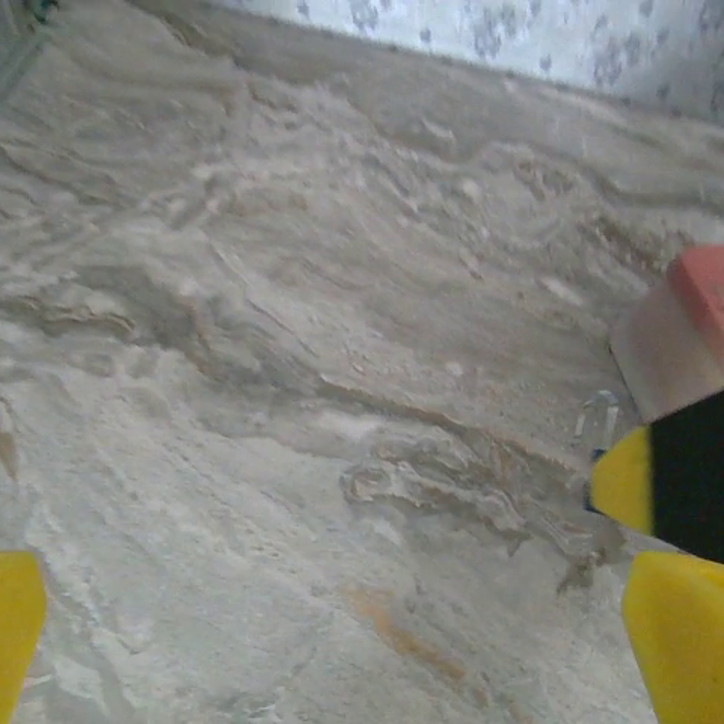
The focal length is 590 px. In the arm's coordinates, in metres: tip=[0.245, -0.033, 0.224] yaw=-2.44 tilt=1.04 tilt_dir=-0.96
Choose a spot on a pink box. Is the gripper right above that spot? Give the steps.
Pink box: at (717, 325)
Where the gripper would land: (261, 695)
Offset right in the image ≈ 0.227 m
Offset up in the image ≈ 0.170 m
Image right, in the arm's axes = (cos(yaw), sin(yaw)) = (cos(-2.44), sin(-2.44)) = (-0.764, -0.645)
Image up, in the arm's axes = (-sin(yaw), cos(yaw)) = (0.645, -0.764)
Move = offset right × image right + offset up × image up = 0.227 × (-0.764, -0.645) + 0.170 × (0.645, -0.764) = (-0.064, -0.276) m
Target = tip + move = (0.245, -0.033) + (-0.064, -0.276) = (0.181, -0.309) m
Length of the move = √((-0.064)² + (-0.276)²) = 0.283 m
Lined up (within 0.02 m)? 0.283 ≥ 0.02, so no
